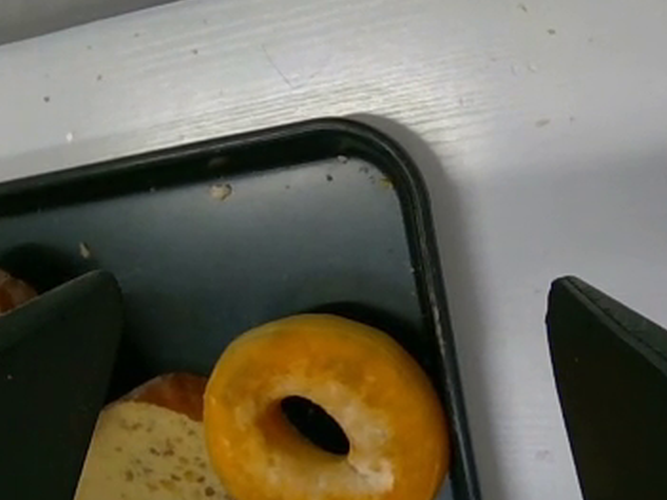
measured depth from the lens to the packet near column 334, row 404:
Not visible.
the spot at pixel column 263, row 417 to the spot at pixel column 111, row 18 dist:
18.3 cm.
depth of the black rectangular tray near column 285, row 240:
31.8 cm.
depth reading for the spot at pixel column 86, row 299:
13.6 cm.
